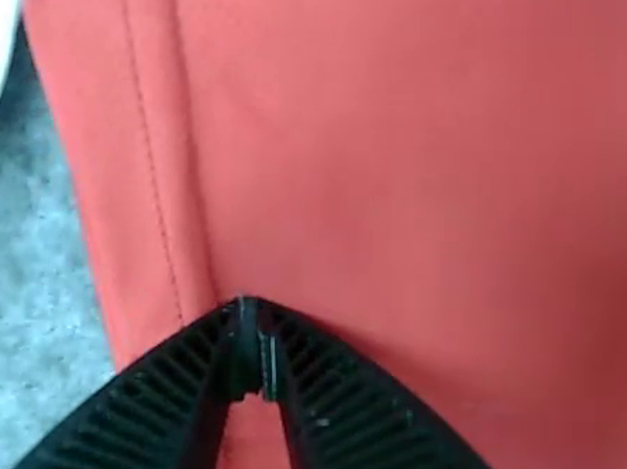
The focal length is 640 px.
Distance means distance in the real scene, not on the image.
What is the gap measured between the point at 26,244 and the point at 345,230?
57 millimetres

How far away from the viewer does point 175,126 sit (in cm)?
10.4

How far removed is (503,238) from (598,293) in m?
0.02

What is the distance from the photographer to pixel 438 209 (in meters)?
0.11

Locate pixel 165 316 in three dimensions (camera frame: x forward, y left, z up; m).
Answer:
(0.115, 0.027, -0.015)

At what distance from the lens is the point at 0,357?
0.394 feet

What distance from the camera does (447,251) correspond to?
114mm

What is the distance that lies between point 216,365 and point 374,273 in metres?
0.03

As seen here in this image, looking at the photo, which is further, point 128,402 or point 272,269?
point 272,269

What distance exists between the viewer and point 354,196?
11.2cm

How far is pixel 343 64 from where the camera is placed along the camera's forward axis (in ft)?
0.34

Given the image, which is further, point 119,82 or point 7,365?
point 7,365

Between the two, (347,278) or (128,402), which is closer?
(128,402)

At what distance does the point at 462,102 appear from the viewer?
107 millimetres

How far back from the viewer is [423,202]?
0.11 meters

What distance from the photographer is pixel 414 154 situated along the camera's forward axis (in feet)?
0.36

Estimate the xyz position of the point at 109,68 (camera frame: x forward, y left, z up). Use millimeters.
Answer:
(100, 32, 26)

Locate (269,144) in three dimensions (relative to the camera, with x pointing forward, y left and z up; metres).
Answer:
(0.108, 0.007, 0.015)

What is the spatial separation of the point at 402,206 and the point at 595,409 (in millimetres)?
54

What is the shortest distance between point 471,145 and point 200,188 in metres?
0.05
